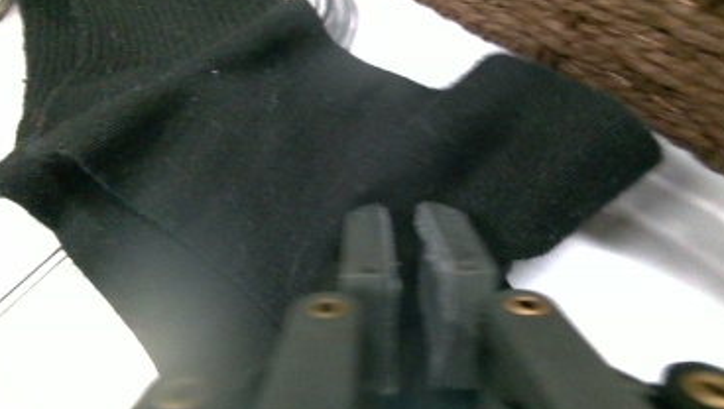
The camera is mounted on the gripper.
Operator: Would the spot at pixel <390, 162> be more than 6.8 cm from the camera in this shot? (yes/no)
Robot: Yes
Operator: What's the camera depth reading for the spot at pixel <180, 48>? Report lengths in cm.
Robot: 14.2 cm
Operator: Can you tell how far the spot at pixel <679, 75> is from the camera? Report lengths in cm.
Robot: 10.1 cm
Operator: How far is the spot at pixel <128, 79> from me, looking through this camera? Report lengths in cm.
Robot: 13.8 cm
